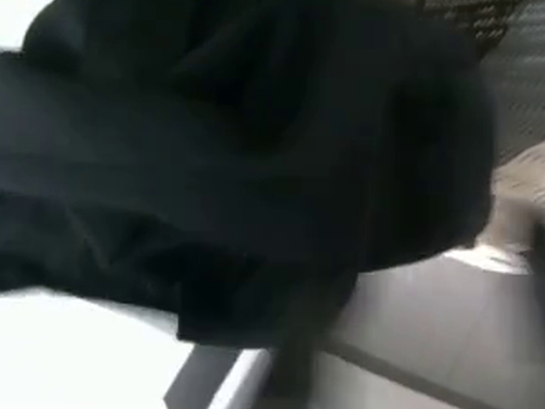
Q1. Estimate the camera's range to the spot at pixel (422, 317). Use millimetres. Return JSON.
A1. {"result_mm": 864}

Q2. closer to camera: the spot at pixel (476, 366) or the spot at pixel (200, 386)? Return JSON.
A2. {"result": "spot at pixel (200, 386)"}

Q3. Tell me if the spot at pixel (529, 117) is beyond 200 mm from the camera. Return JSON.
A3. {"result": true}

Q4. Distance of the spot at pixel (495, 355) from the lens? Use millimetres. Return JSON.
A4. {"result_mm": 932}

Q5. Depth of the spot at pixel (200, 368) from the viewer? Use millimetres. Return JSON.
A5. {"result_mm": 677}

